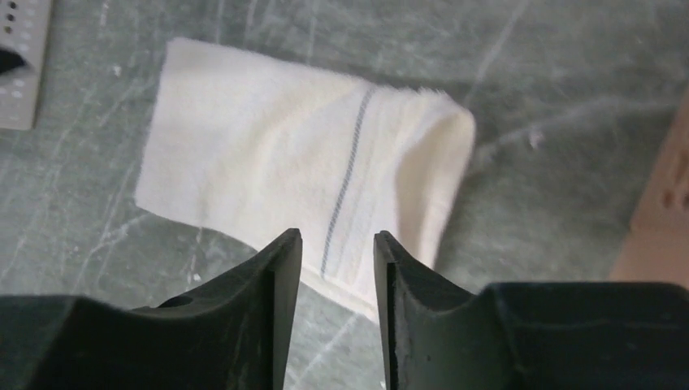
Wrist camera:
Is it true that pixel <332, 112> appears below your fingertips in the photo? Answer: No.
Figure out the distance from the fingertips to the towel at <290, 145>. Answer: That's about 15.6 cm.
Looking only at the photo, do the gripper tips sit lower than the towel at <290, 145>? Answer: Yes.
